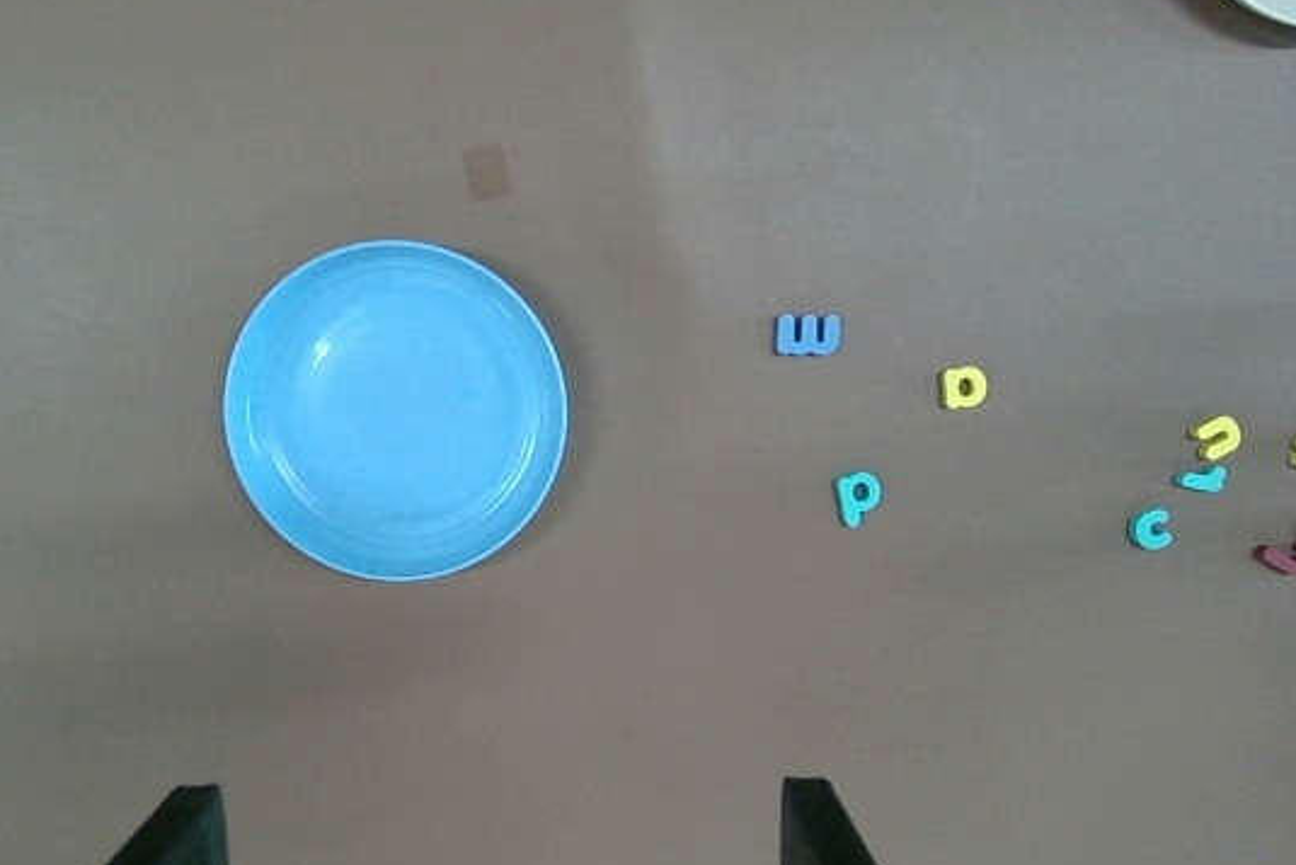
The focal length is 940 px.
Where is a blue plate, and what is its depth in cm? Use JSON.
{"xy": [396, 384], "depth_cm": 55.9}
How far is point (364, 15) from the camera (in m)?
0.534
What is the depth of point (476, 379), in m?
0.559
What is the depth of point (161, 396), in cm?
56.2
